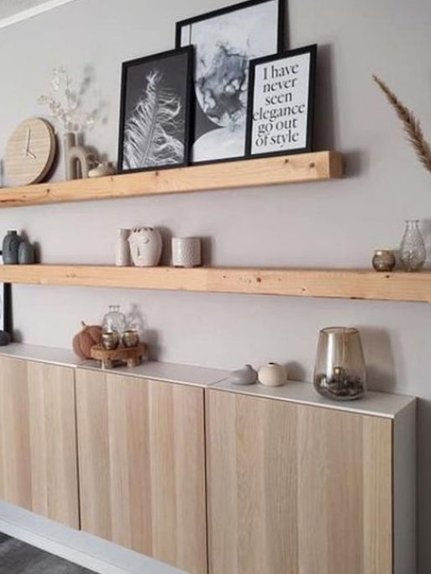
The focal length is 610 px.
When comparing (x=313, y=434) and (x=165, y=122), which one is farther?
(x=165, y=122)

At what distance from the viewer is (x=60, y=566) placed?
2793 mm

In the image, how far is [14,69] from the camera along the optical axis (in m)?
2.85

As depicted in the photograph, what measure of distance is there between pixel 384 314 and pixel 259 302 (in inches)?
17.5

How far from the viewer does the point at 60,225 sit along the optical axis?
8.96ft

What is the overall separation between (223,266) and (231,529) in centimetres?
90

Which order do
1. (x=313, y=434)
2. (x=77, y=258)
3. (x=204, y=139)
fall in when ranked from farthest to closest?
(x=77, y=258) > (x=204, y=139) > (x=313, y=434)

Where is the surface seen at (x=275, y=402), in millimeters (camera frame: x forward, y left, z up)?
(1925, -188, -362)

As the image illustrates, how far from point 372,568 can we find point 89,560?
4.88 feet

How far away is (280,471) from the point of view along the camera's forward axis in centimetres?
193

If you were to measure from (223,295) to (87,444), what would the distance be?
2.61 ft

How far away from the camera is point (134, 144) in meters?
2.38

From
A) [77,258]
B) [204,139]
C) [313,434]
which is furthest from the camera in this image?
[77,258]

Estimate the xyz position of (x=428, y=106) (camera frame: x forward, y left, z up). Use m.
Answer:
(1.83, -0.63, 0.53)

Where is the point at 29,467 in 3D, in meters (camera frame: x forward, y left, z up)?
(2.60, 0.80, -0.78)

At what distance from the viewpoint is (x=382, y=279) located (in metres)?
1.78

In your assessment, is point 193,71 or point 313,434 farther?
point 193,71

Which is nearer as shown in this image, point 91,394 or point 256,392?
point 256,392

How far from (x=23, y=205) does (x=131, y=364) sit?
3.11ft

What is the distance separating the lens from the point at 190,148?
223cm

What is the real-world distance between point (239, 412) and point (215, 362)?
0.34 m

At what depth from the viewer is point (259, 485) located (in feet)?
6.48

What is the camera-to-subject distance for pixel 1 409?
8.78 feet
